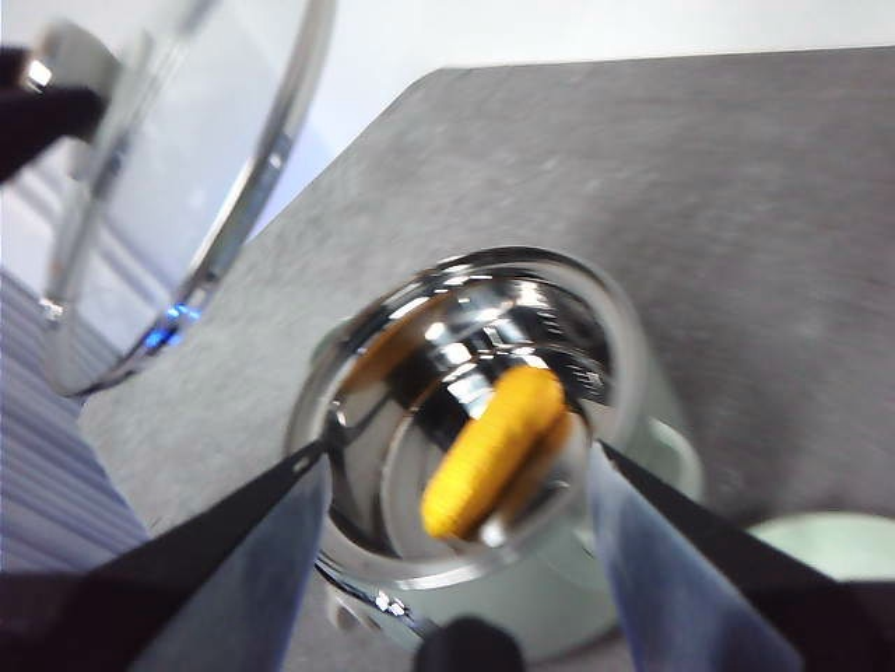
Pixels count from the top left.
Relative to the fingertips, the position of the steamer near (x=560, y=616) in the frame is lower.
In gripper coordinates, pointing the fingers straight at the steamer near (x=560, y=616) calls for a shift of 54 mm to the right and 188 mm down.
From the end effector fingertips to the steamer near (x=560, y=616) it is 242 mm.
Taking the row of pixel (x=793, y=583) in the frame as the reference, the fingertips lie above it.
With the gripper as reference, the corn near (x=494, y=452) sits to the right.
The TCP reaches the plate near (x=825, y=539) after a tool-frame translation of 199 mm to the right, 155 mm down and 163 mm forward.
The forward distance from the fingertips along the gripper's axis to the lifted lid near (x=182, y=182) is 146 mm.
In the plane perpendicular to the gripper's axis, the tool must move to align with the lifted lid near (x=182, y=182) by 111 mm to the left and 37 mm up.
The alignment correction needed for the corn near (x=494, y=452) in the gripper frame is 23 mm to the right and 139 mm down.
